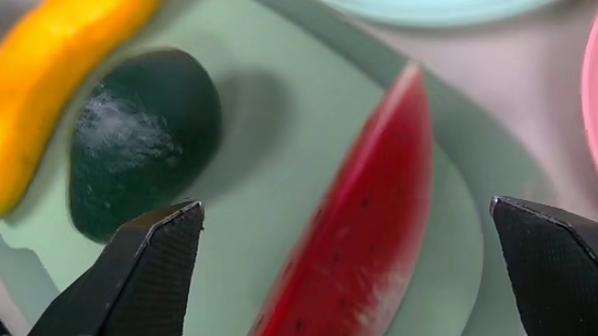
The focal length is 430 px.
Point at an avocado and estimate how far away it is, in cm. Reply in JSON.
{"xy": [147, 135], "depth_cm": 16.8}
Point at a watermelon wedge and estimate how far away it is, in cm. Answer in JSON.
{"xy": [329, 307], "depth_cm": 10.7}
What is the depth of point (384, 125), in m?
0.119
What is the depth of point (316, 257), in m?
0.102
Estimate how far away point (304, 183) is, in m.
0.196
